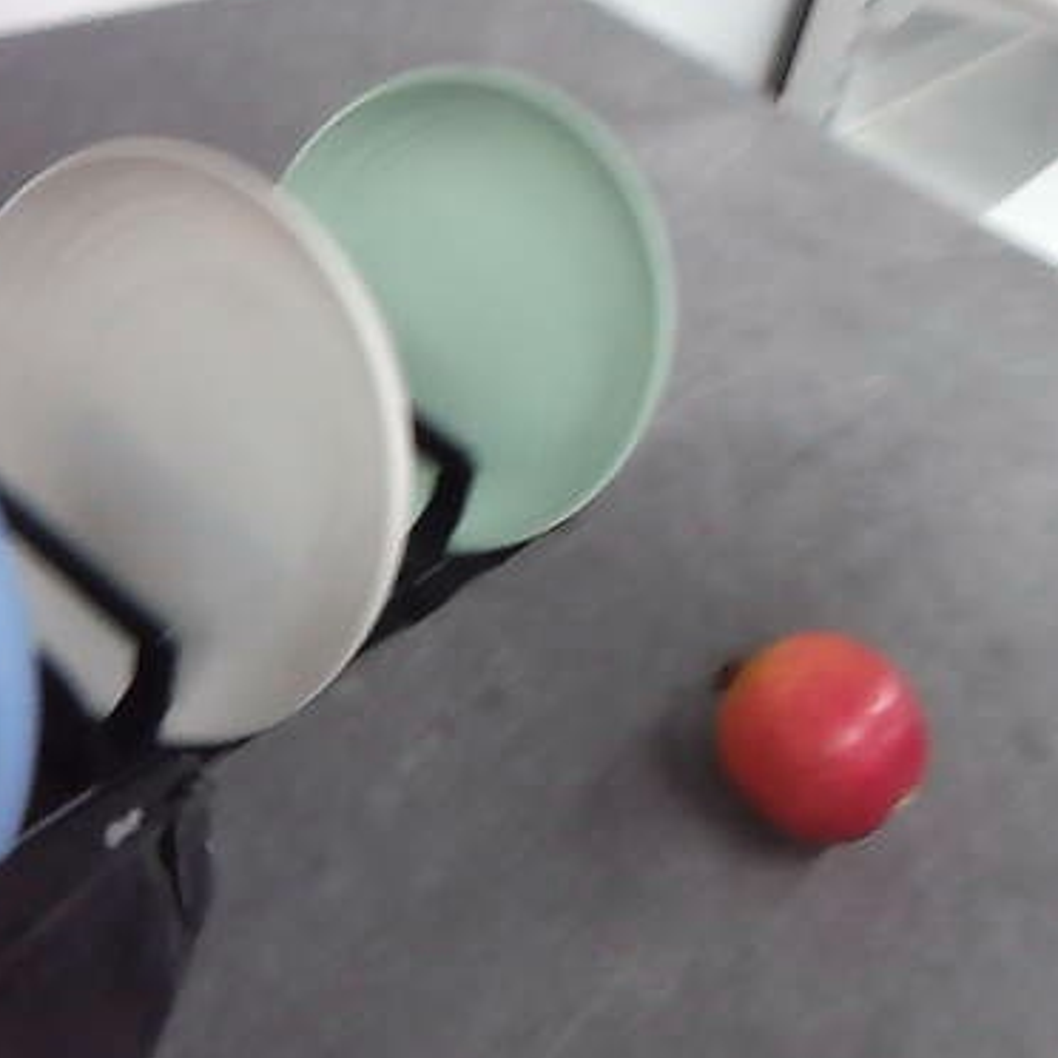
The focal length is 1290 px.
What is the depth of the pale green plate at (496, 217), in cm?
54.3
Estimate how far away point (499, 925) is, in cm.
46.0
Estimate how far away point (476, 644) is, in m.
0.556
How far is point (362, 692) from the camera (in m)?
0.520
